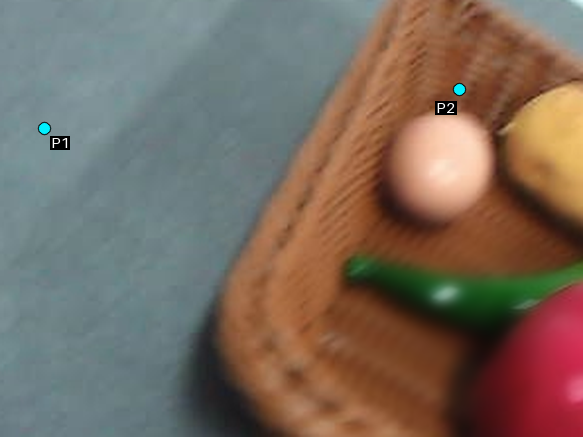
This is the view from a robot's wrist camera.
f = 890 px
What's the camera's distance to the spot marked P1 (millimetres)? 332 mm
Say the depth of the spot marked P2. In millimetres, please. 444 mm
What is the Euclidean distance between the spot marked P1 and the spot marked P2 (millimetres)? 206 mm
